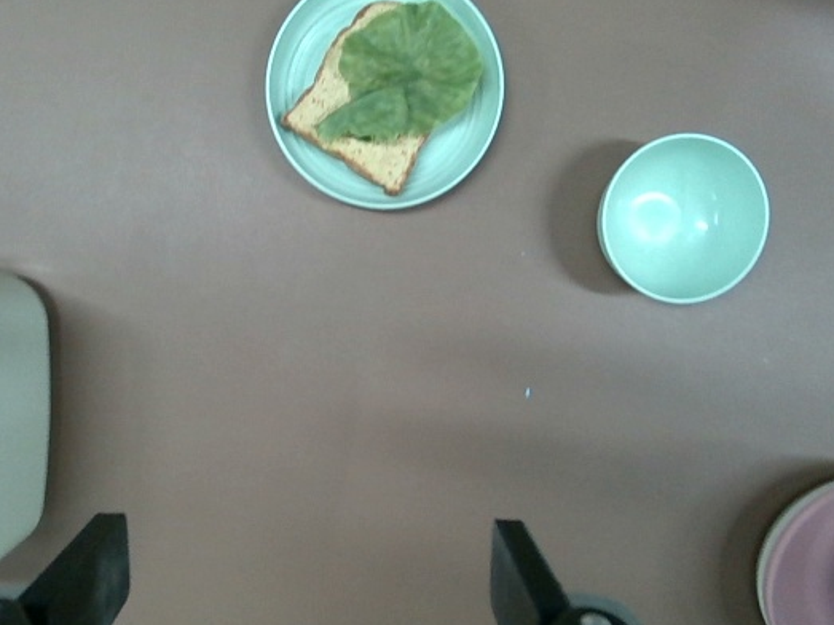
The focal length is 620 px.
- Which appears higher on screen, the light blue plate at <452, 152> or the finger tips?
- The light blue plate at <452, 152> is higher in the photo.
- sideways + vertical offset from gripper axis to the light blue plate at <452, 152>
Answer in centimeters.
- The in-plane displacement from the gripper axis to the light blue plate at <452, 152> amounts to 9.9 centimeters to the right and 17.4 centimeters up.
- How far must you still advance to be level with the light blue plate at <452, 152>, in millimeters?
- The light blue plate at <452, 152>: 388 millimeters.
